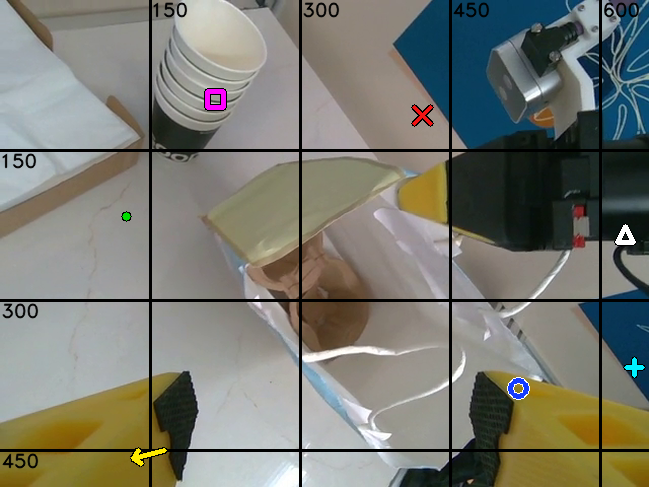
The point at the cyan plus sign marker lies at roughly 67.1 cm from the camera.
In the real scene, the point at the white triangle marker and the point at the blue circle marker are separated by 17.5 cm, point to point.
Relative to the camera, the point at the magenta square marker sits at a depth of 39.5 cm.
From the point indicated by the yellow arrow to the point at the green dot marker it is 43.4 cm.
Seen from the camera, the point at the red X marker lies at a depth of 68.9 cm.
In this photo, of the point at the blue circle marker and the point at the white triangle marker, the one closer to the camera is the point at the blue circle marker.
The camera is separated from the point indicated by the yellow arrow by 6.7 cm.
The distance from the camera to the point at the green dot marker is 45.0 cm.
